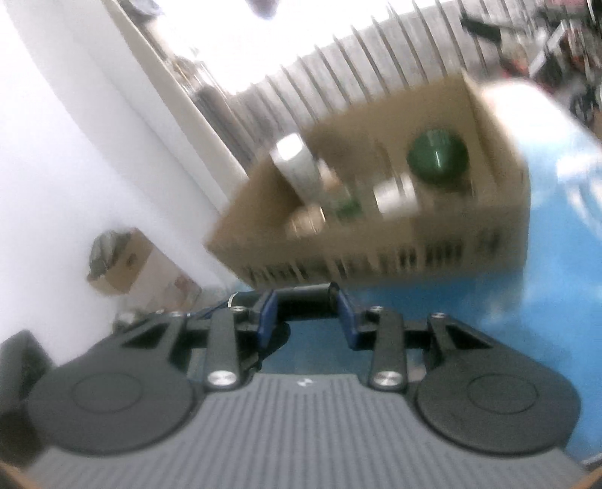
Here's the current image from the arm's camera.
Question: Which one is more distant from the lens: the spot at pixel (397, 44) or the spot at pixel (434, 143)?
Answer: the spot at pixel (397, 44)

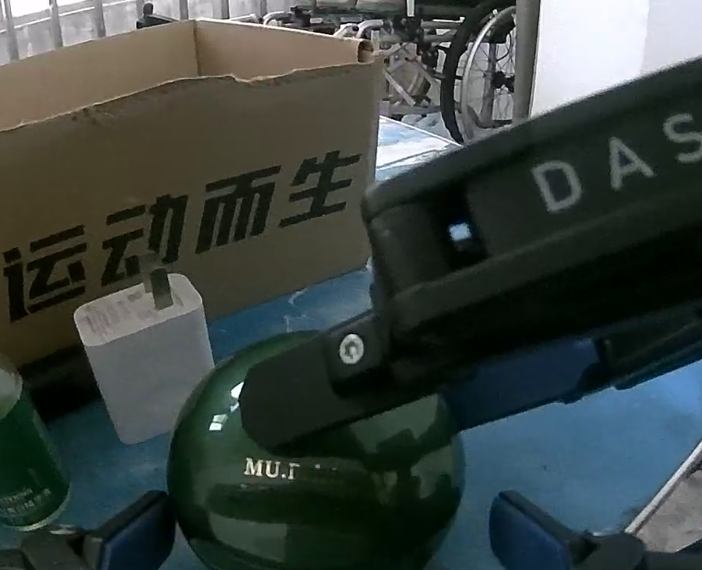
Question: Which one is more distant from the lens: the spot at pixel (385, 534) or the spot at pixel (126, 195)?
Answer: the spot at pixel (126, 195)

